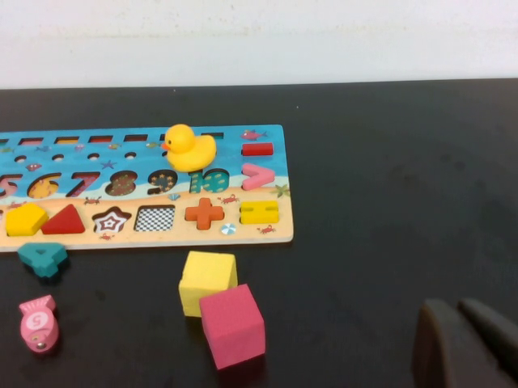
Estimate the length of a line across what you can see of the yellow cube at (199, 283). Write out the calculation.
Real span ≈ 3.8 cm
Opposite edges: (179, 282), (233, 287)
Apparent span = √((233 − 179)² + (287 − 282)²) = 54 px
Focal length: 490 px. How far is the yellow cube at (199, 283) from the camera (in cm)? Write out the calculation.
Distance = focal length × real span / apparent span = 490 × 3.8 / 54 = 34.5 cm
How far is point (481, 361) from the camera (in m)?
0.08
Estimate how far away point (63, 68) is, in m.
0.62
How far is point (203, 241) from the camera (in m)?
0.41
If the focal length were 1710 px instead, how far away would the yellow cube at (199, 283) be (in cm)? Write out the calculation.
Distance = focal length × real span / apparent span = 1710 × 3.8 / 54 = 120.3 cm
